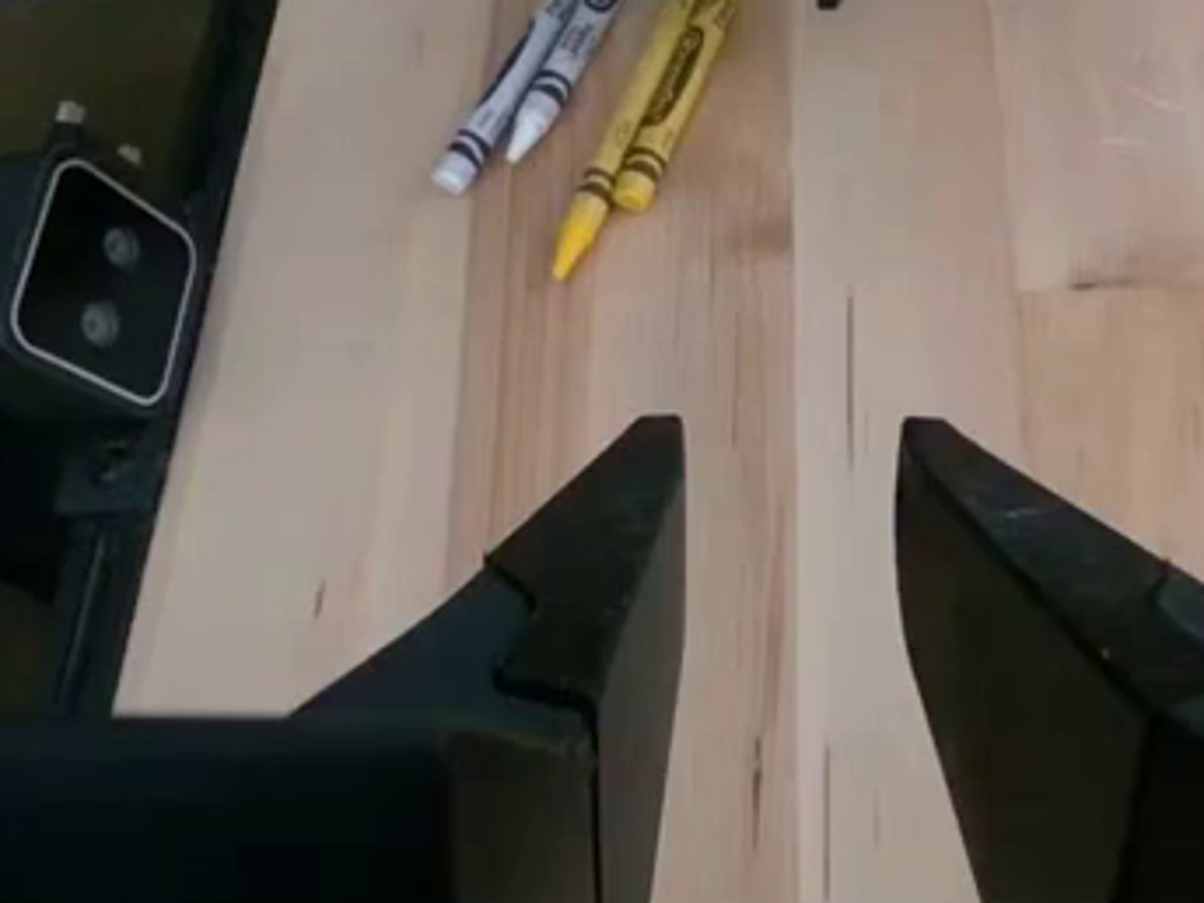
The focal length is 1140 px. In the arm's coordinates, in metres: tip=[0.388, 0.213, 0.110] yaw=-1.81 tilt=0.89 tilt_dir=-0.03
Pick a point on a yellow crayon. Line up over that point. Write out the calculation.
Yellow crayon: pixel (677, 103)
Spot straight below the gripper: (919, 682)
Gap right in the image ~ -0.042 m
Gap up in the image ~ 0.126 m
Image right, in the arm's axes = (cos(yaw), sin(yaw)) = (cos(-1.81), sin(-1.81)) = (-0.237, -0.972)
Image up, in the arm's axes = (-sin(yaw), cos(yaw)) = (0.972, -0.237)
Move = gap right * image right + gap up * image up = -0.042 * (-0.237, -0.972) + 0.126 * (0.972, -0.237) = (0.132, 0.011) m
Goal = tip + move = (0.388, 0.213) + (0.132, 0.011) = (0.520, 0.224) m
Length of the move = sqrt(0.132**2 + 0.011**2) = 0.132 m
Lined up already (within 0.02 m)? 0.132 >= 0.02, so no
